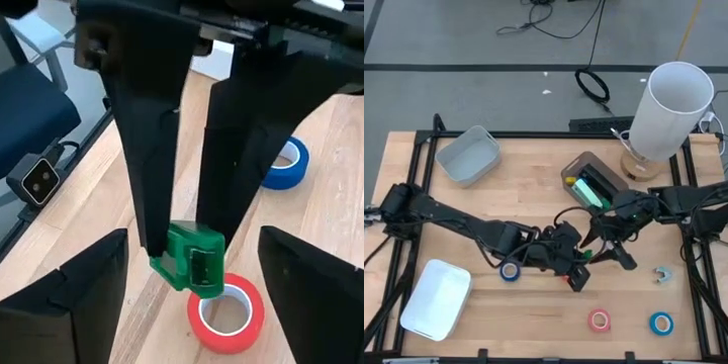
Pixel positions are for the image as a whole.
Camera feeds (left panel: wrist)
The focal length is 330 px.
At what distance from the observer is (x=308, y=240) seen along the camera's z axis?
320 mm

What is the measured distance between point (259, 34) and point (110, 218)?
287 millimetres

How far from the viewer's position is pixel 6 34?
110.4cm

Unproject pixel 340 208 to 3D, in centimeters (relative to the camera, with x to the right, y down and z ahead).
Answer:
(15.8, 2.7, 33.8)

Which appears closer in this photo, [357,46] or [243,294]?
[357,46]

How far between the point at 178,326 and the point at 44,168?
0.743 ft

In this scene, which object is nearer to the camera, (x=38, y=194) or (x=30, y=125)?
(x=38, y=194)

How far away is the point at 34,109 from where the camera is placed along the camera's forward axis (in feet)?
3.322

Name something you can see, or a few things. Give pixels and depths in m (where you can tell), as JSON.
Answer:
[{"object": "red tape", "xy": [225, 313], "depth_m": 0.286}, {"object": "blue tape", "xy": [280, 161]}]

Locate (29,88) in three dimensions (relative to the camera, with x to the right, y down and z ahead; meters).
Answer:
(-0.524, -0.322, 1.094)

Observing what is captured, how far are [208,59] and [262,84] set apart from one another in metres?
0.388

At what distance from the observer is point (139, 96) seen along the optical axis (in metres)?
0.094

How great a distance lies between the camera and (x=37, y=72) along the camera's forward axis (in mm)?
1151

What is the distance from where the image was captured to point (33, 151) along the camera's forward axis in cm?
99.3

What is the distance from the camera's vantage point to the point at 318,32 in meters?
0.113

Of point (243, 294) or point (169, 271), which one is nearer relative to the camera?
point (169, 271)

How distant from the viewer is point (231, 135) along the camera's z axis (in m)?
0.116

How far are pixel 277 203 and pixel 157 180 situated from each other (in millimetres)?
270
